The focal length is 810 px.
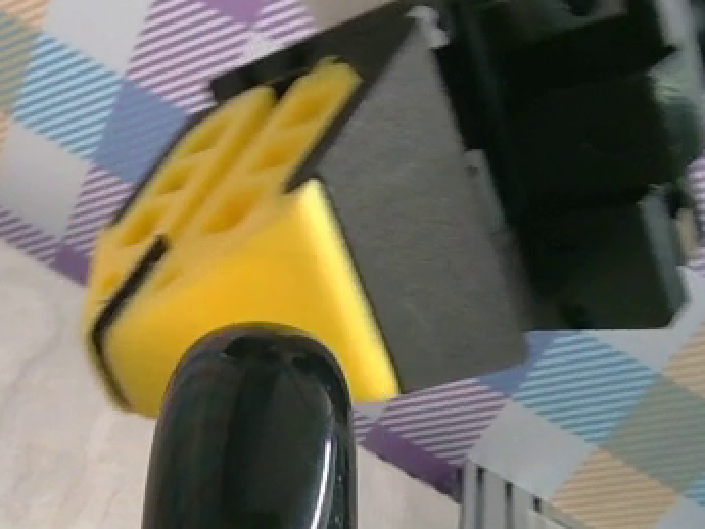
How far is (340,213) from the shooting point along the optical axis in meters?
0.112

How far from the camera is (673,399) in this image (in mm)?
723

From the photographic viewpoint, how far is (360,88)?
122mm

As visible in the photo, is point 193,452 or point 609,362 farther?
point 609,362

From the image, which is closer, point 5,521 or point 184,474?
point 184,474

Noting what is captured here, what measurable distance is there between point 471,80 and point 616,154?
0.028 m

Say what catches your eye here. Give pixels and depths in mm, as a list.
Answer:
- black case (248,497): 65 mm

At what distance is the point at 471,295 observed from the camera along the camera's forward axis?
13.1 cm

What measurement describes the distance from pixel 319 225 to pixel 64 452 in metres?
0.459

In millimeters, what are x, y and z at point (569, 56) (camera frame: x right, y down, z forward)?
(37, -36, 150)

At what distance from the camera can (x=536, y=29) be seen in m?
0.149

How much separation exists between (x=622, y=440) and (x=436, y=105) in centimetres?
67.8

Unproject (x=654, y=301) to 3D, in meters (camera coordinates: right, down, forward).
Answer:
(0.052, 0.007, 0.147)

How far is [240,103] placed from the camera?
0.501 feet

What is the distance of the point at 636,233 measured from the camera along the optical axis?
0.143 metres

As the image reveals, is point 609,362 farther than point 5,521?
Yes

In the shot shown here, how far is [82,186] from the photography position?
2.427 ft

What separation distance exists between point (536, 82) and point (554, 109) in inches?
0.46
